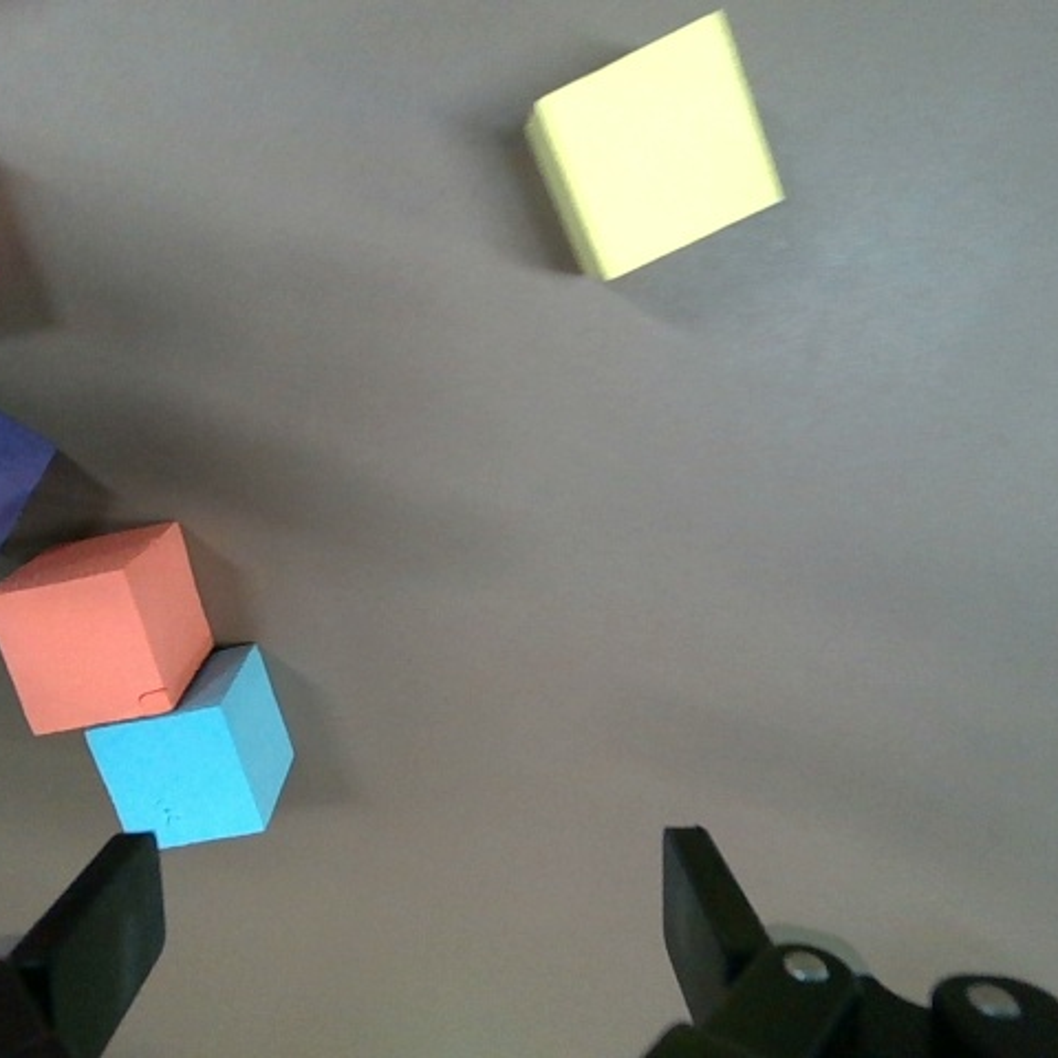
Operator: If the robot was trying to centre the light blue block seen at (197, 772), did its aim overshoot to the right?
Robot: yes
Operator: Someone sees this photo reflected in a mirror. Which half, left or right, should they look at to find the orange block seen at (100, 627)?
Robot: right
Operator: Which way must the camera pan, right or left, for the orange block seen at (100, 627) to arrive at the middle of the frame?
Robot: left
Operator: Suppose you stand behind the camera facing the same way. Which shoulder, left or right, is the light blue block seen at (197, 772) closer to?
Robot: left
